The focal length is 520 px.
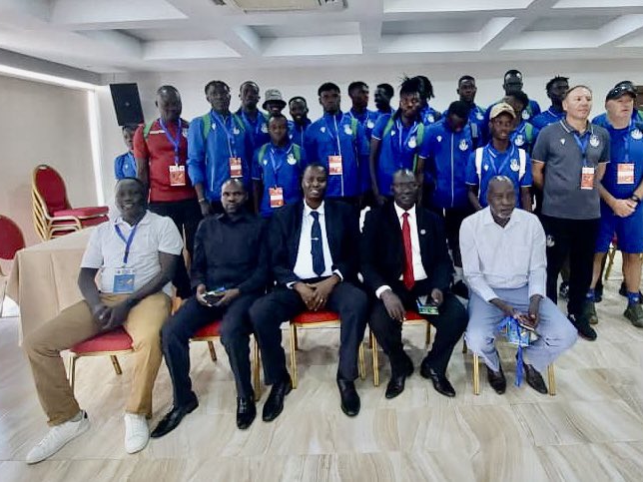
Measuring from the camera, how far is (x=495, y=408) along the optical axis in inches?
105

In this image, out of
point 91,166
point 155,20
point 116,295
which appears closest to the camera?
point 116,295

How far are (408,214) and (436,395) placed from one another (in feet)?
3.34

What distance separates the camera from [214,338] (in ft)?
9.01

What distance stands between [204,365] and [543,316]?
2.07 m

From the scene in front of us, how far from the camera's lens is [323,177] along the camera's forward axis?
2975mm

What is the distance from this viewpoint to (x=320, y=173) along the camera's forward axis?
2.97 metres

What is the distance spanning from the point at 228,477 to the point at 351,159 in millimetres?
2316

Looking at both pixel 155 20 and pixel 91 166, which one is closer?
pixel 155 20

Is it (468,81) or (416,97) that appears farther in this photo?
(468,81)

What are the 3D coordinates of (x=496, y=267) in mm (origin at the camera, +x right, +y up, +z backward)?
(972, -149, -2854)

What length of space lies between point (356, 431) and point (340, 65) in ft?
17.7

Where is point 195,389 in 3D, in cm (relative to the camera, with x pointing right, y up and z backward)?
(-73, -86, -302)

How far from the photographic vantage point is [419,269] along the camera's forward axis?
2.96m

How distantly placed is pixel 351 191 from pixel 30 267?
2126mm

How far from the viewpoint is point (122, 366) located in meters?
3.41

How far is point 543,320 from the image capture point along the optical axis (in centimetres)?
272

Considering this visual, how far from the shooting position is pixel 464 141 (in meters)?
3.58

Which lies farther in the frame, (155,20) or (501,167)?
(155,20)

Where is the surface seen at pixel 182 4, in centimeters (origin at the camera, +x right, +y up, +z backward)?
(-99, 168, -371)

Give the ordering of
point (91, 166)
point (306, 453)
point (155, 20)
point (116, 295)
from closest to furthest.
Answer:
point (306, 453) < point (116, 295) < point (155, 20) < point (91, 166)

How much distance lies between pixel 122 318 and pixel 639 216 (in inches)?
136

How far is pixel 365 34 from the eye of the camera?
492 centimetres
